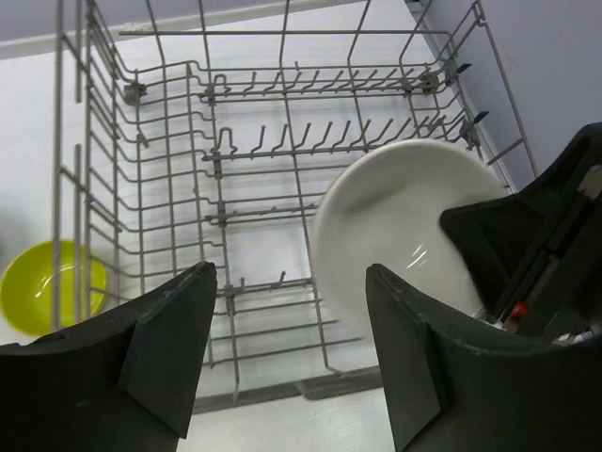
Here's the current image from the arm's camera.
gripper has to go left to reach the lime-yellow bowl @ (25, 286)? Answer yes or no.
Yes.

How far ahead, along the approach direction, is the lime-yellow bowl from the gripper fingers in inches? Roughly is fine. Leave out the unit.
6

